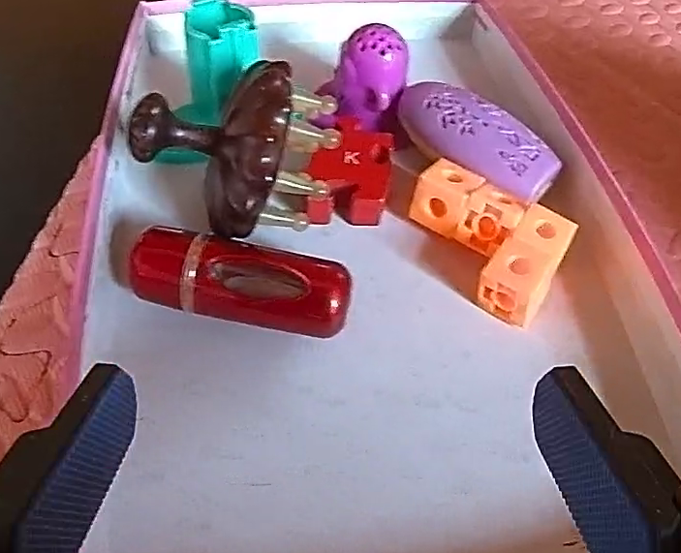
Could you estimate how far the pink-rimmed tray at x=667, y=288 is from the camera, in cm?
18.0
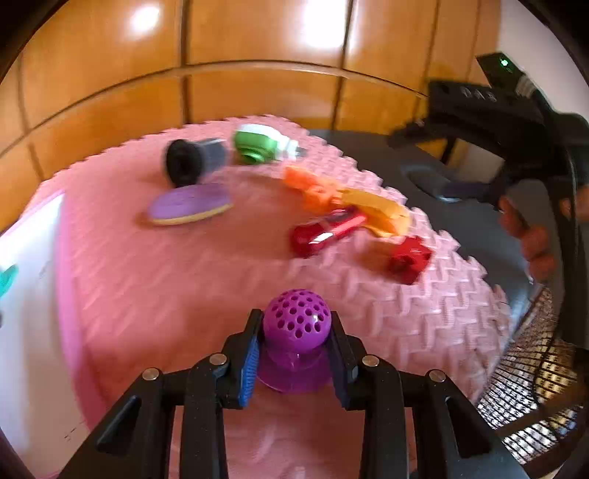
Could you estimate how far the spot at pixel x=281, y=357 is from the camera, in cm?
9.4
